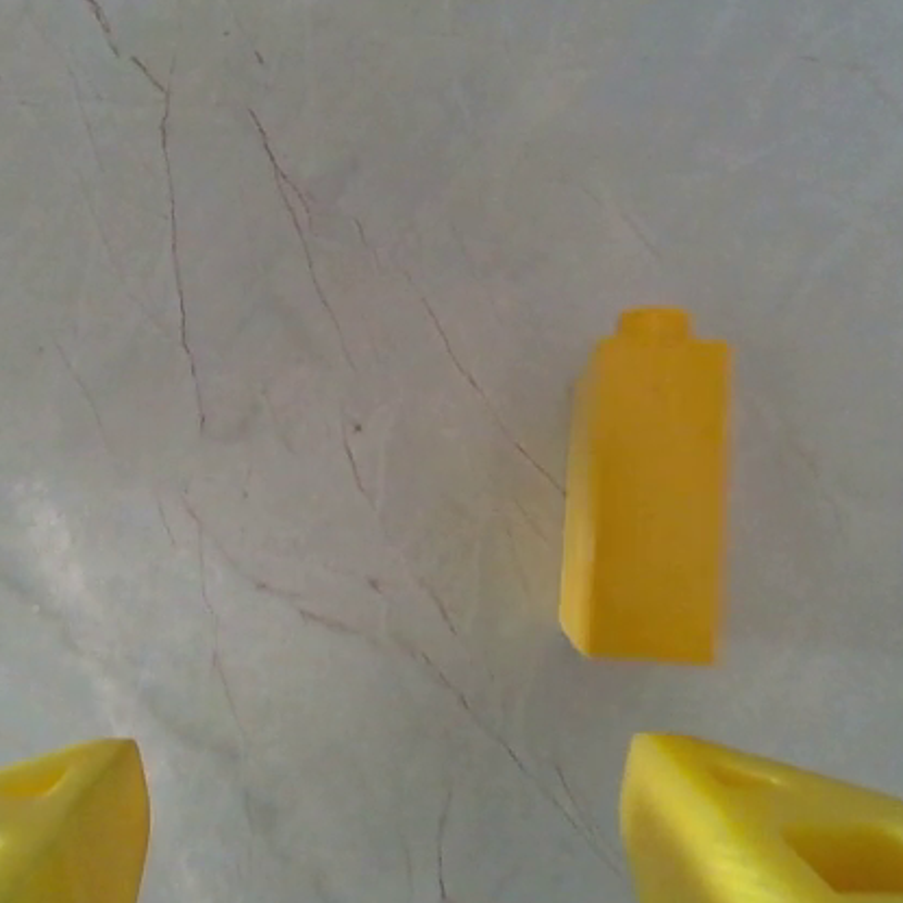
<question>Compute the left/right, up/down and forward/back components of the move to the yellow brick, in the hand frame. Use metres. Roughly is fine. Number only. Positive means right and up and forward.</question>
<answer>+0.03, +0.02, +0.02</answer>
